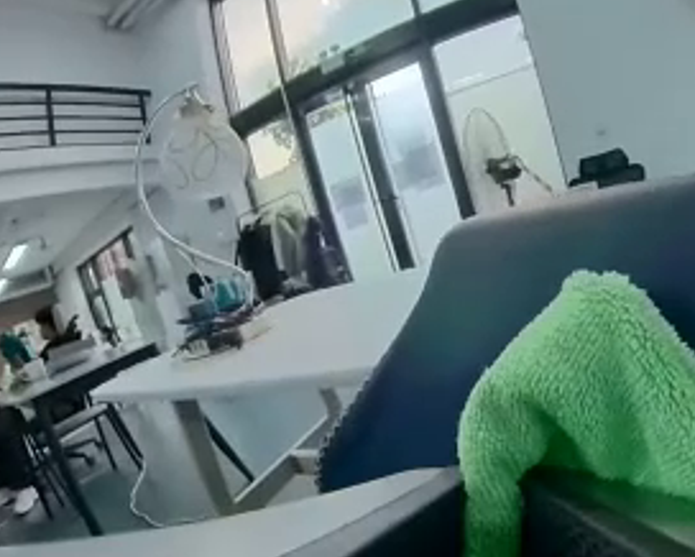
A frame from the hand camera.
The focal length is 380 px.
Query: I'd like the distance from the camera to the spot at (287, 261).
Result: It's roughly 4.06 m from the lens.
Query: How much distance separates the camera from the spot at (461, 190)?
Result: It's roughly 3.38 m from the lens.
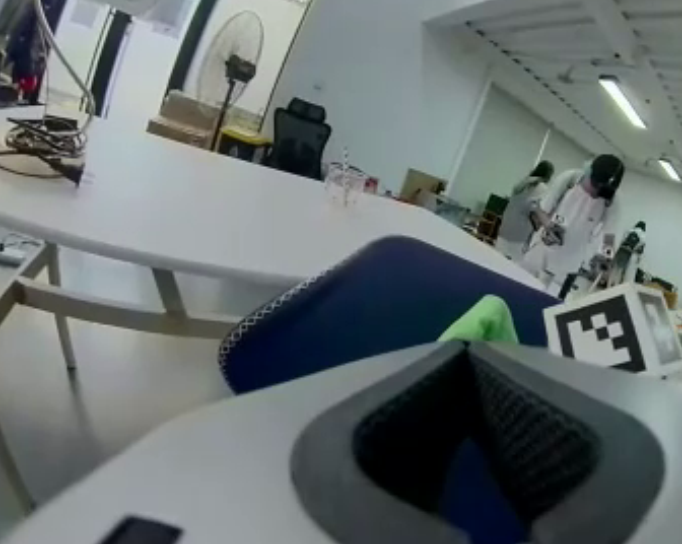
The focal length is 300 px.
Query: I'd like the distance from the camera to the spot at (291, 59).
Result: It's roughly 2.67 m from the lens.
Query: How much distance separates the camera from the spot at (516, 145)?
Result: It's roughly 3.75 m from the lens.
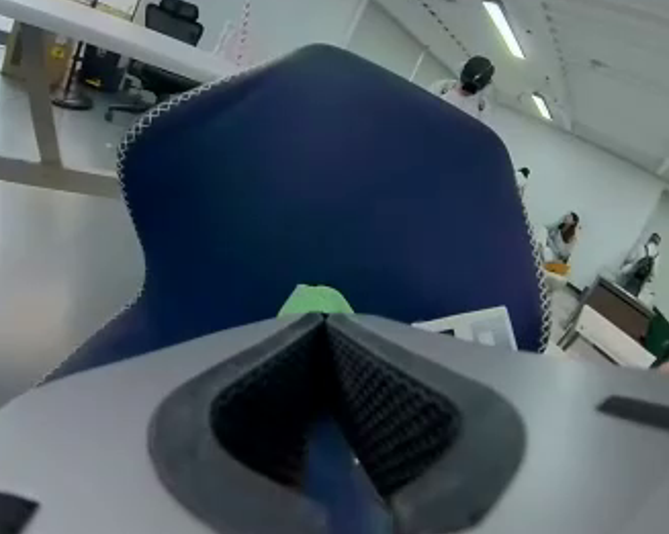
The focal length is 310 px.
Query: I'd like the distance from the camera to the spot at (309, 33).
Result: It's roughly 2.84 m from the lens.
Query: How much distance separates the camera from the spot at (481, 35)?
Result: It's roughly 3.40 m from the lens.
